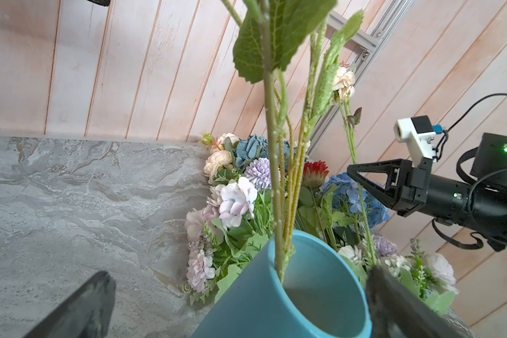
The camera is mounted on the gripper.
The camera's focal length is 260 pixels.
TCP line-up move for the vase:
2.4 cm to the right; 5.4 cm down
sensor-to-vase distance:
13.5 cm
